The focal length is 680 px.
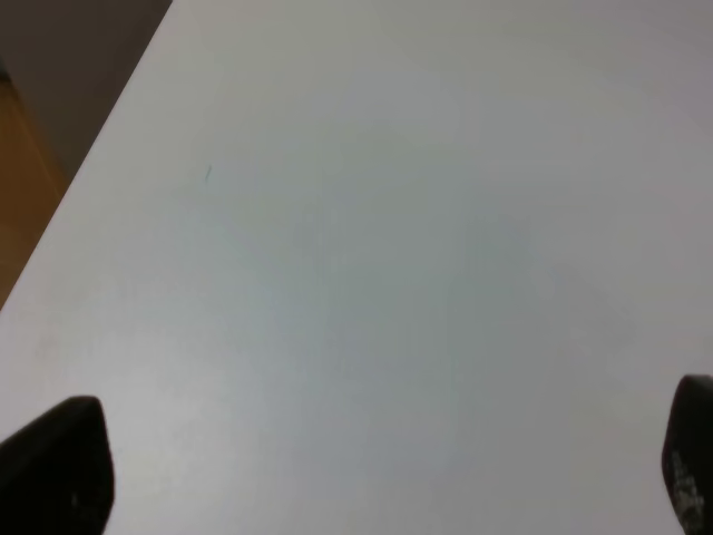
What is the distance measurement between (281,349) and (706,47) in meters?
0.336

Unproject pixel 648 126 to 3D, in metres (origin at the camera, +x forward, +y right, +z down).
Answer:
(0.396, 0.170, -0.079)

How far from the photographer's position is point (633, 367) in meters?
0.320

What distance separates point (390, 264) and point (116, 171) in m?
0.152

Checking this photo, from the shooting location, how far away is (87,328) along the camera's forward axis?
0.313 m

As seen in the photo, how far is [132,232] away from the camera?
34.0 cm

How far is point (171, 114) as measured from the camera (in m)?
0.379

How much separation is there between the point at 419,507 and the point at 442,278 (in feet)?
0.361

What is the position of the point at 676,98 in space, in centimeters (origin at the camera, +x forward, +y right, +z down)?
(40.8, 19.2, -9.8)

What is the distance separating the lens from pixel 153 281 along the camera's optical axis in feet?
1.072

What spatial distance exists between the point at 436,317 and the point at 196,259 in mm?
121

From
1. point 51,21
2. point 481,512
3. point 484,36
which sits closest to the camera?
point 481,512

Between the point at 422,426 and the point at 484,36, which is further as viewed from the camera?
the point at 484,36

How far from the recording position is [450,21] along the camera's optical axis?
16.98 inches

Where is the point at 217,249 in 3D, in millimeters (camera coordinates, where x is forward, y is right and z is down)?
(338, -68, -7)

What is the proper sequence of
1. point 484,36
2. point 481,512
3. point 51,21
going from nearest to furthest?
point 481,512 < point 484,36 < point 51,21

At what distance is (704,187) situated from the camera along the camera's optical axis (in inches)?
14.77

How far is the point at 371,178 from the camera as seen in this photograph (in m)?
0.365

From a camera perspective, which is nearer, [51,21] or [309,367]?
[309,367]

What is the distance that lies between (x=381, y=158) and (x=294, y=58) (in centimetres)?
8.9

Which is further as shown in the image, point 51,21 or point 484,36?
point 51,21

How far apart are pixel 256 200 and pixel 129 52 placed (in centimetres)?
55.6

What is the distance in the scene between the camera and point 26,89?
0.916 meters
